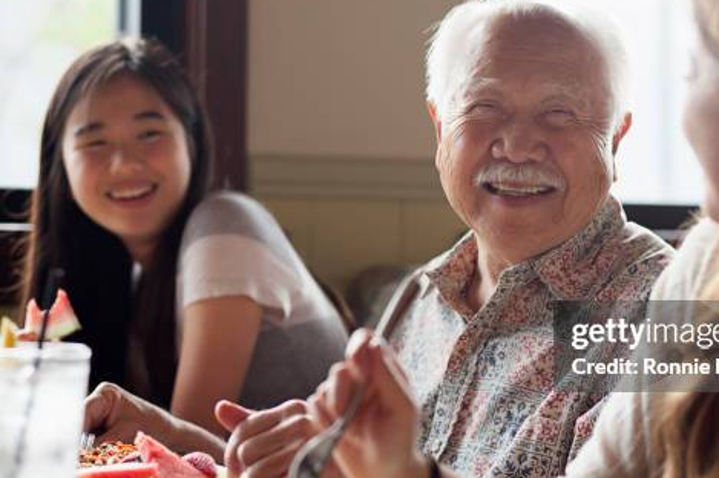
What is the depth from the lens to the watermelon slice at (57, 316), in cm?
156.8
